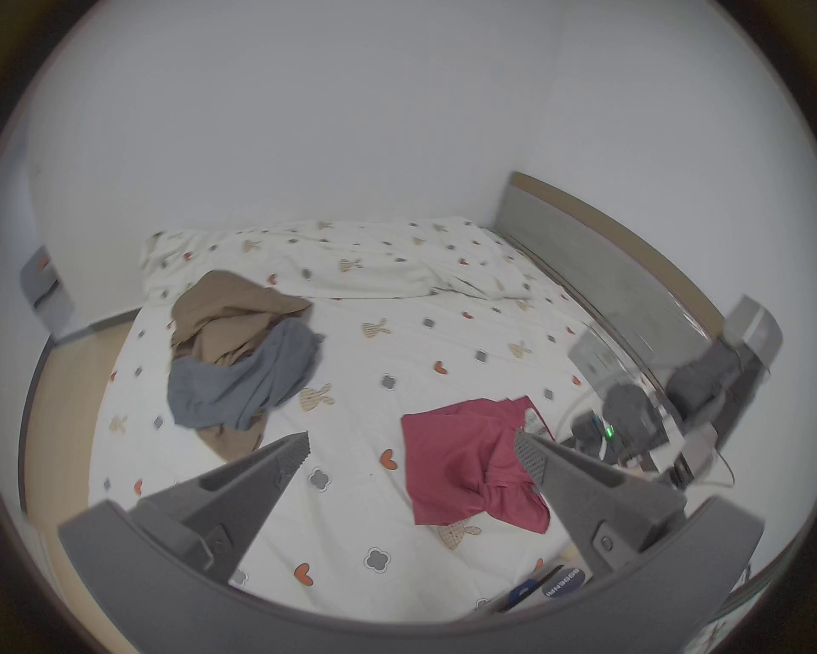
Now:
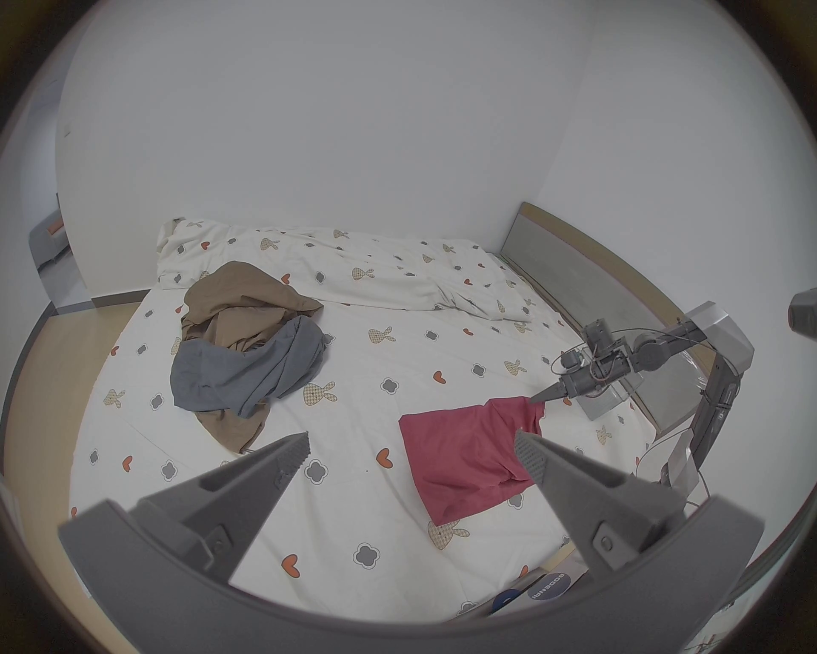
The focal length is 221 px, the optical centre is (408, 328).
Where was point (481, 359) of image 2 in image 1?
[483, 344]
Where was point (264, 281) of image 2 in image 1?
[245, 287]
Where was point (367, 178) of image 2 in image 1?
[346, 163]
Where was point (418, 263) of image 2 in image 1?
[409, 246]
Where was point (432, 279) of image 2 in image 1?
[424, 262]
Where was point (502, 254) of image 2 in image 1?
[497, 228]
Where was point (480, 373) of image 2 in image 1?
[483, 359]
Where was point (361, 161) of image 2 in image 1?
[338, 146]
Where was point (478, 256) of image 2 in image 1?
[471, 233]
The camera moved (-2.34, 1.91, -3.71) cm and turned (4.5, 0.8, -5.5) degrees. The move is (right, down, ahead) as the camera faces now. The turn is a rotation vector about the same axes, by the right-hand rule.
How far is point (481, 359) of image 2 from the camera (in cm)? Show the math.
In image 1: (483, 344)
Lens distortion: small
Without the rotation = (483, 344) rotated by (-4.5, -0.8, 5.5) degrees = (478, 368)
Shift in y = 368 - 359 = 9 px, too small to triangulate
Depth by eye: about 70.5 cm
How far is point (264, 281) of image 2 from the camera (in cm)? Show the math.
In image 1: (245, 287)
Lens distortion: too large to triangulate
Depth by eye: about 50.7 cm
